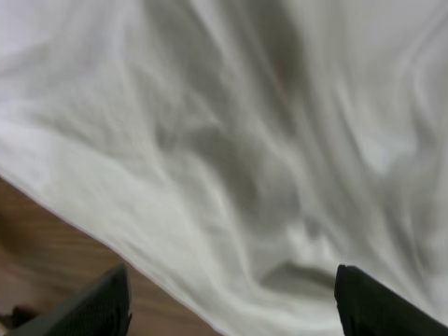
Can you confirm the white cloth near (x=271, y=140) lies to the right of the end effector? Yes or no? Yes.
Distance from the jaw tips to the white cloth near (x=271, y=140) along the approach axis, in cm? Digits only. 3.0
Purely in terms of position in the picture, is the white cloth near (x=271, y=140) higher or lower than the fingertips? Higher.
